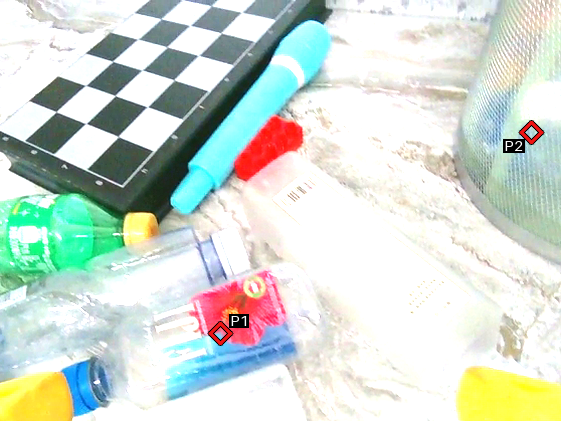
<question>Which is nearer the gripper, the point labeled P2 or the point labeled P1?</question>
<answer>point labeled P1</answer>
